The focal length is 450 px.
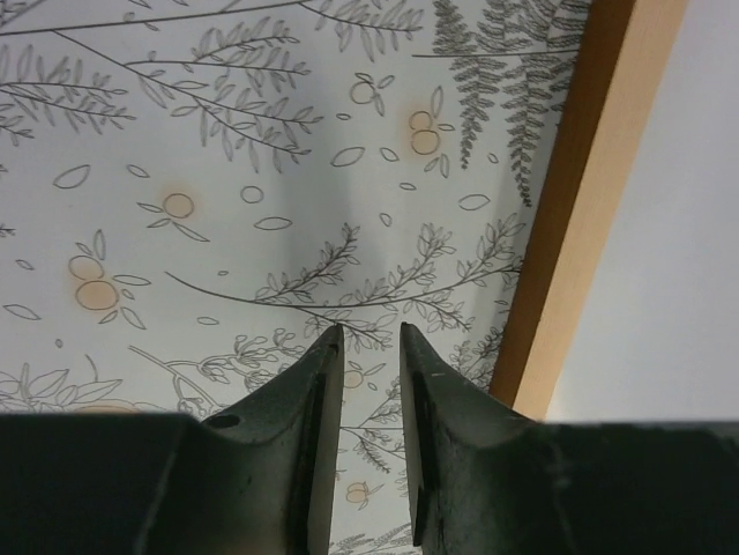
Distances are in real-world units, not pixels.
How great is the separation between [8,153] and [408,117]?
113mm

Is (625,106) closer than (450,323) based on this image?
Yes

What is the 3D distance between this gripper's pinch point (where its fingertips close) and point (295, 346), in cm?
3.4

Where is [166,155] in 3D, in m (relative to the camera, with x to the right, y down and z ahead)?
(-0.061, -0.036, 0.131)

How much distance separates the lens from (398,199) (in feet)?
0.49

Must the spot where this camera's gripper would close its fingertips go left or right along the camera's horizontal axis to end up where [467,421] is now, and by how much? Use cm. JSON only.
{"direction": "right", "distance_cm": 1.7}

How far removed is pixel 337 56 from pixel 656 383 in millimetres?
196

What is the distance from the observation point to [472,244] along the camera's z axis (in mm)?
160

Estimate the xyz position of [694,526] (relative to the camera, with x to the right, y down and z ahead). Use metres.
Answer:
(0.021, 0.016, 0.029)

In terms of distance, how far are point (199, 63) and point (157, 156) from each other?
0.03 meters

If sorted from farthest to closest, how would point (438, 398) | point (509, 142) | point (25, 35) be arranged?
1. point (509, 142)
2. point (25, 35)
3. point (438, 398)

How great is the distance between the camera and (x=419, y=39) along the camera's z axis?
0.13 metres

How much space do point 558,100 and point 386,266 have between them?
77 millimetres

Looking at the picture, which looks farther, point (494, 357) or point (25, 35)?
point (494, 357)

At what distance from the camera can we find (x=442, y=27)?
5.00 inches

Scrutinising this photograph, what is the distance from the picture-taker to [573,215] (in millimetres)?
139

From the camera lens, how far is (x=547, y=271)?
0.495 feet

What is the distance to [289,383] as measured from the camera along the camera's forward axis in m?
0.10

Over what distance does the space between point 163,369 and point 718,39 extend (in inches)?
8.46

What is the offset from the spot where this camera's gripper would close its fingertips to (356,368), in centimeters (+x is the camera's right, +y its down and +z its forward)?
(-0.6, 1.5, 2.7)

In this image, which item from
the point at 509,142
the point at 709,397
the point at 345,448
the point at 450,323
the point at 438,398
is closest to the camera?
the point at 438,398

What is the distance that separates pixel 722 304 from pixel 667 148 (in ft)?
0.27

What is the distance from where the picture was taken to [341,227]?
150 mm

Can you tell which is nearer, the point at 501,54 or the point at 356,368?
the point at 501,54

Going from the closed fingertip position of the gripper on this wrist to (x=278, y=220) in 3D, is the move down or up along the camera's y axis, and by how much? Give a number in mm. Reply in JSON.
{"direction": "up", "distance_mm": 38}

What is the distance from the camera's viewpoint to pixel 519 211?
15.7cm

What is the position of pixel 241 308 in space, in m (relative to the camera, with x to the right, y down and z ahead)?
(-0.047, 0.010, 0.157)
